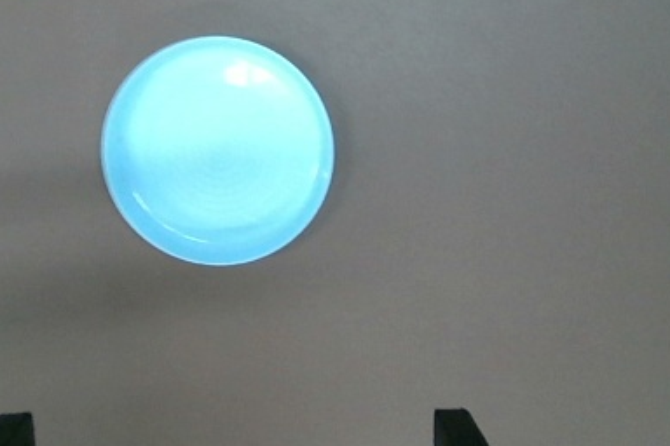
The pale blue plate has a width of 7 in.
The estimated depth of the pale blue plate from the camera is 22 in.
